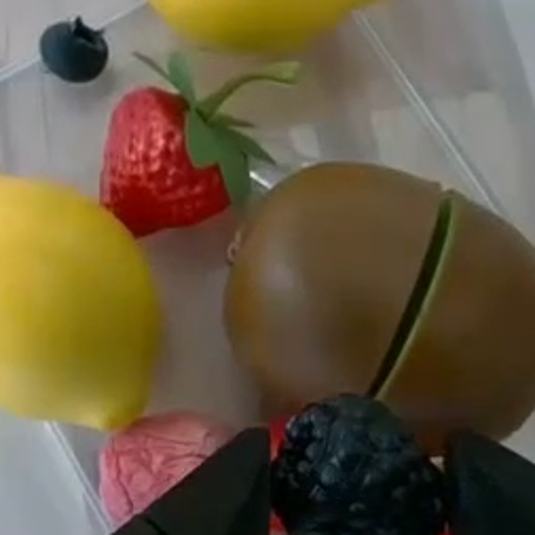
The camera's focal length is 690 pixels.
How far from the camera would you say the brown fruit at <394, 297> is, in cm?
11.8 centimetres or so.
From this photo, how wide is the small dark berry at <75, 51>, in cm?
I'd put it at 1.5 centimetres.
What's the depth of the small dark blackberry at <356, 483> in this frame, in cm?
It's about 9.5 centimetres away.
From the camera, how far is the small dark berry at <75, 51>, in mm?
It's 160 millimetres away.
